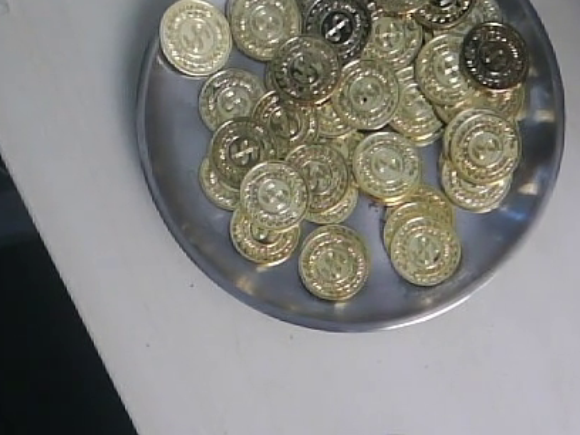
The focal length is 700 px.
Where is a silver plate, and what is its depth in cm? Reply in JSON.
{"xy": [174, 138], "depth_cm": 33.6}
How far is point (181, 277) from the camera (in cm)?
33.9
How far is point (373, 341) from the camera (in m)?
0.342
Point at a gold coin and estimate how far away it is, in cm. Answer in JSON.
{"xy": [195, 39], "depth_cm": 33.2}
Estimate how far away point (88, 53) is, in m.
0.337
